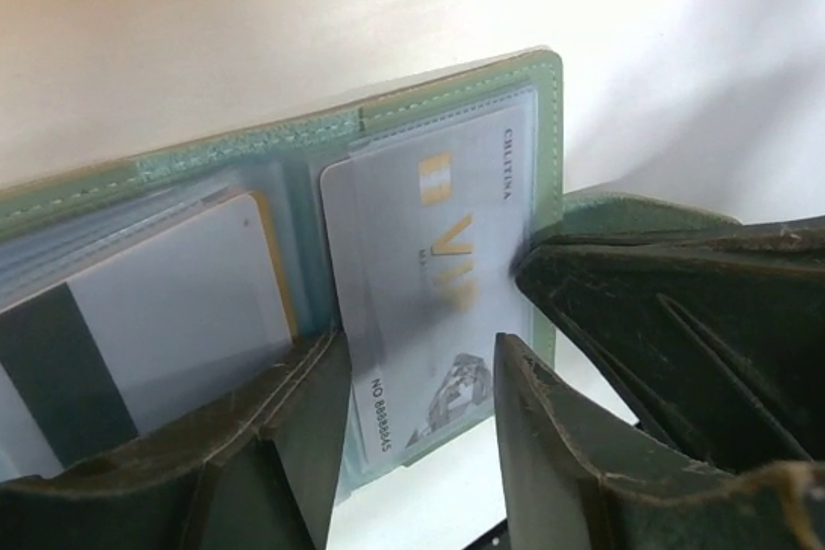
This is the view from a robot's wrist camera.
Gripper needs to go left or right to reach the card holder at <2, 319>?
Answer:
left
